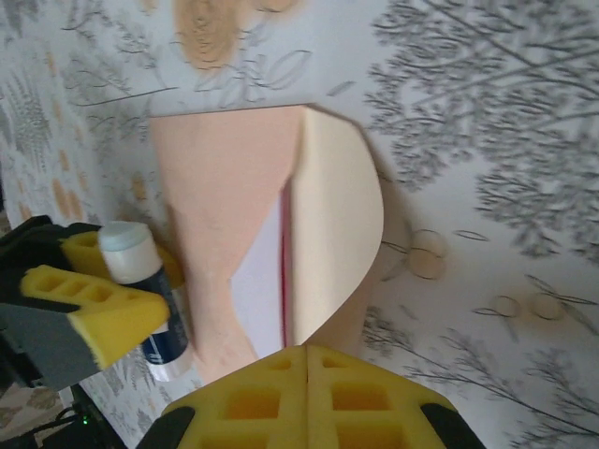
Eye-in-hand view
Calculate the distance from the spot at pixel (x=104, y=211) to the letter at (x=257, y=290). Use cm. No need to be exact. It's about 18 centimetres.
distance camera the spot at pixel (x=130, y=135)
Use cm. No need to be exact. The camera is 21 centimetres from the spot at pixel (x=130, y=135).
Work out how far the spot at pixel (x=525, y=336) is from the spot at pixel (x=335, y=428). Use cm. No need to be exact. About 6 centimetres apart.
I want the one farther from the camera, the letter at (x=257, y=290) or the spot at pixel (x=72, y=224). It would be the spot at pixel (x=72, y=224).
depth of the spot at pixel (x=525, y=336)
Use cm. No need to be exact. That's 9 centimetres.
